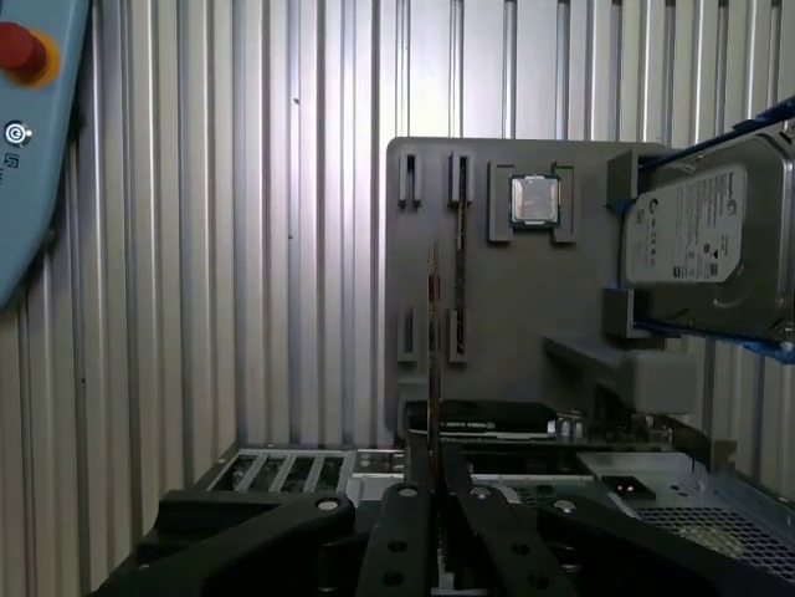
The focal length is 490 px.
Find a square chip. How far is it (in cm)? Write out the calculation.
Position in the image: (534, 193)
Edge pixels: (534, 175), (534, 226)
Span in the image = 226 - 175 = 51 px
Actual span: about 3.5 cm
Depth = focal length * actual span / span in the image = 490 * 3.5 / 51 = 33.6 cm
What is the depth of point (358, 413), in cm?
36.7
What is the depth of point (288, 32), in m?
0.352
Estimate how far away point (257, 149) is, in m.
0.355
